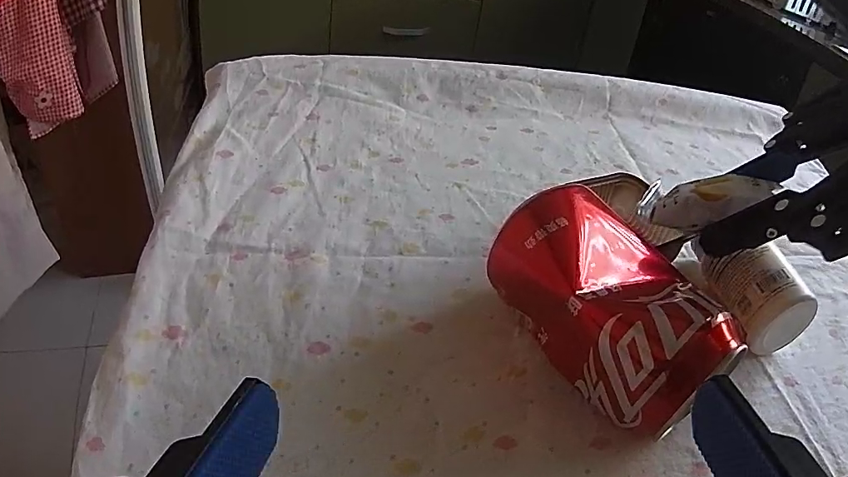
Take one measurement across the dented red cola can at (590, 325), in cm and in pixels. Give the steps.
True span ≈ 6.5 cm
Opposite edges: (554, 366), (658, 251)
Span in pixels = √((658 − 554)² + (366 − 251)²) = 155 px
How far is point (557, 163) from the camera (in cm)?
36.3
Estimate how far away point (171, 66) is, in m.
1.04
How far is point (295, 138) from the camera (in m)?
0.33
